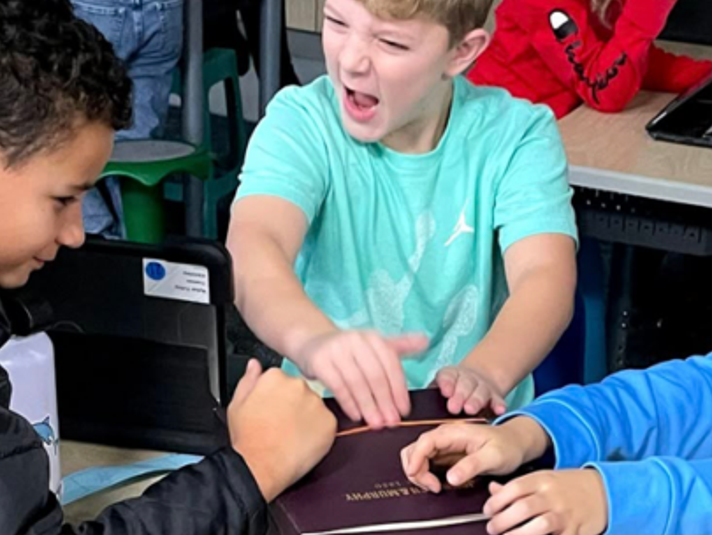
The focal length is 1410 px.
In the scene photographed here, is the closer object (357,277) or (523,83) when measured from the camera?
(357,277)

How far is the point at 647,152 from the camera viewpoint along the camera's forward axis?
2.23 metres

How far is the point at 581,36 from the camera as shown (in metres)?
2.37

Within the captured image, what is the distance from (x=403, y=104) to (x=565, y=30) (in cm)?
85

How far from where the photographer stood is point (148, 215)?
9.95ft

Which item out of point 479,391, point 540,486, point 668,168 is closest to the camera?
point 540,486

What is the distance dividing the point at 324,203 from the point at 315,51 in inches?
147

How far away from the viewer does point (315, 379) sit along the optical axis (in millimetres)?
1324

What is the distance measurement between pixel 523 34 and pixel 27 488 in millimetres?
1616

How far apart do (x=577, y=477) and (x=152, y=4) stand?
2.27 metres

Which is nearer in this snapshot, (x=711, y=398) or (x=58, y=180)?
(x=58, y=180)

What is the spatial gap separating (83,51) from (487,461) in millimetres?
443

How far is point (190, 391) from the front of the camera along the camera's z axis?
4.51 ft

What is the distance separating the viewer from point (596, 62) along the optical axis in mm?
2366

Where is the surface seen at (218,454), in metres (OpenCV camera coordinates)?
(-0.11, 0.14, 1.09)

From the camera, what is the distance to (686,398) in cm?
135

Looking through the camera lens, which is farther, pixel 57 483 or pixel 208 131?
pixel 208 131

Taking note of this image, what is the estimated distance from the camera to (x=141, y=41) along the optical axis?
3.19m

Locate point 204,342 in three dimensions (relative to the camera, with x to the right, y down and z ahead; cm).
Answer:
(-14, 7, 135)

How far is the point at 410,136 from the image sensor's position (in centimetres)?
168

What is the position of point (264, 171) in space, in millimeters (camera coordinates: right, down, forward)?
(-104, -109, 1598)

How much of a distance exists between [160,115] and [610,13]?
124 cm

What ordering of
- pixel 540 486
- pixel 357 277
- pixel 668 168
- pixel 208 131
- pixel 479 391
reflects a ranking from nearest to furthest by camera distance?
pixel 540 486 < pixel 479 391 < pixel 357 277 < pixel 668 168 < pixel 208 131
